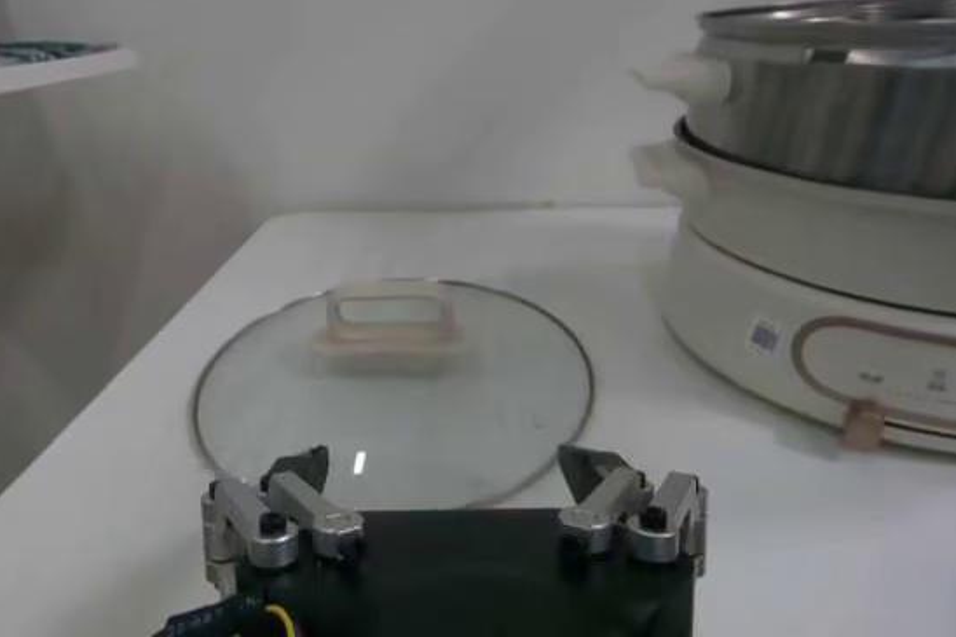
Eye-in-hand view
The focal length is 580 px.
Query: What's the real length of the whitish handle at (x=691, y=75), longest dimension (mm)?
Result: 54 mm
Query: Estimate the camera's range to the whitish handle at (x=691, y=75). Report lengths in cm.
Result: 33.6 cm
